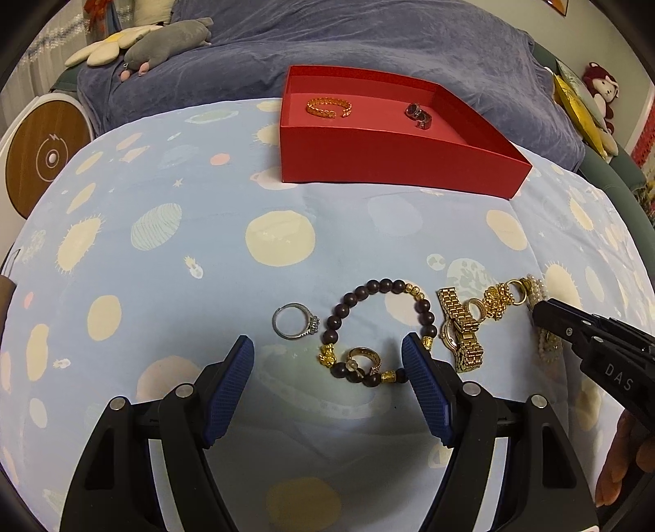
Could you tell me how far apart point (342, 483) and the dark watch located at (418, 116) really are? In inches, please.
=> 15.3 inches
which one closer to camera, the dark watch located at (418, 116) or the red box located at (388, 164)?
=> The red box
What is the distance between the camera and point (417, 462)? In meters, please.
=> 0.095 meters
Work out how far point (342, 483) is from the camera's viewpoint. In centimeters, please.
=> 8.8 centimeters
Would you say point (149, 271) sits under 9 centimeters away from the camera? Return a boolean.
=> False
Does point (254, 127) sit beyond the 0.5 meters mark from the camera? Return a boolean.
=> False
